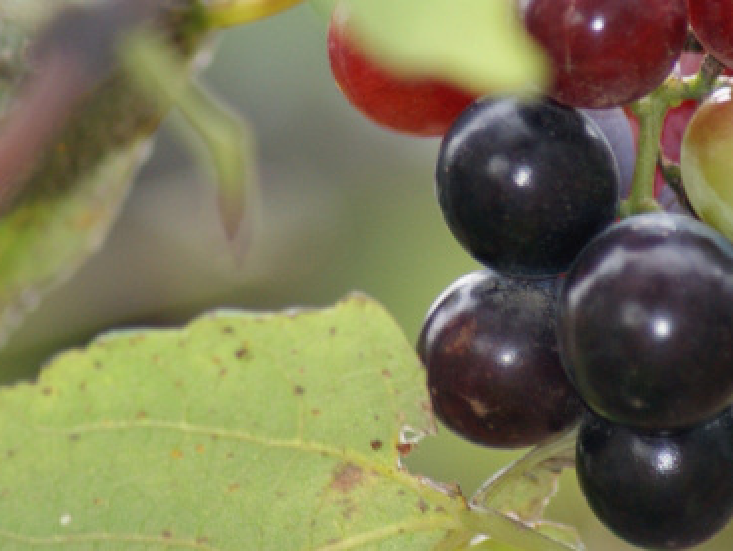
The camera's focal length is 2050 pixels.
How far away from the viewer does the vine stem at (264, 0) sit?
188 mm.
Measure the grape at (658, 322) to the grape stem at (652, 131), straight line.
19 mm.
